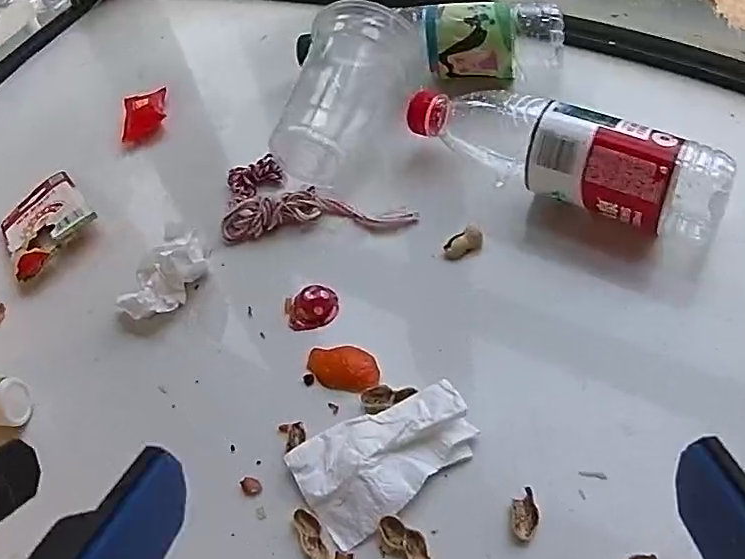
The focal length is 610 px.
Towing the red dotted wrapper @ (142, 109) and the white tissue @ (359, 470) away from the lens together, is the white tissue the trailing one?
[1] no
[2] yes
2
If the gripper traveled in a straight line from the camera to each object, which trip would be shorter, the red dotted wrapper or the white tissue?
[1] the white tissue
[2] the red dotted wrapper
1
Taking max over x of the image's centre point and the red dotted wrapper, which would be picked, the object or the centre?
[1] the centre
[2] the object
1
Cutting the photo along a vertical line between the white tissue and the red dotted wrapper, which half, right or left, would the white tissue end up in?
[1] left
[2] right
2
